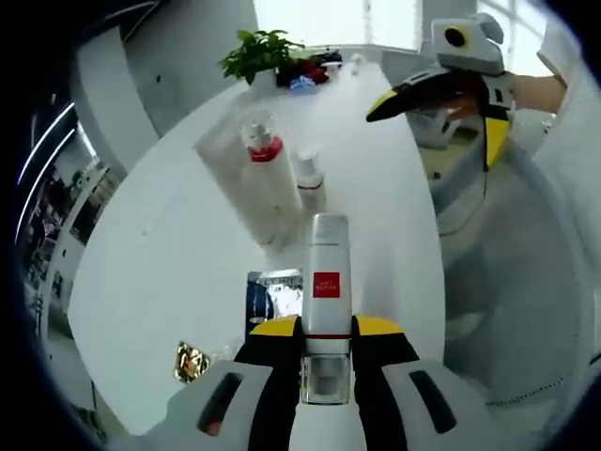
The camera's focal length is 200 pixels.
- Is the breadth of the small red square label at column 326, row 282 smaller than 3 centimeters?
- yes
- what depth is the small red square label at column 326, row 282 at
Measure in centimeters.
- Maybe 11.3 centimeters.
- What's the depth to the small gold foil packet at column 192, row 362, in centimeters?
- It's about 18.8 centimeters away.
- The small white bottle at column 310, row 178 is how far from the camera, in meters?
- The small white bottle at column 310, row 178 sits about 0.214 meters away.
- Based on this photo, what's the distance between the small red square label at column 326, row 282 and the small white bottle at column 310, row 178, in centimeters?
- They're about 13.4 centimeters apart.
